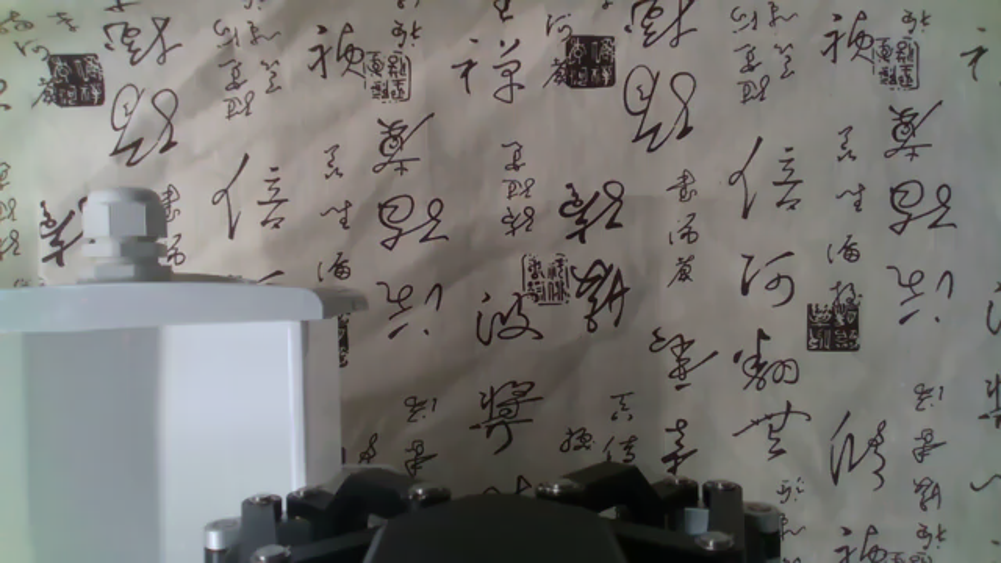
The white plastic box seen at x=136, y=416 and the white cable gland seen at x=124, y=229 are 101 mm apart.
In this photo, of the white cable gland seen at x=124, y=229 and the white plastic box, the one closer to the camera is the white cable gland.
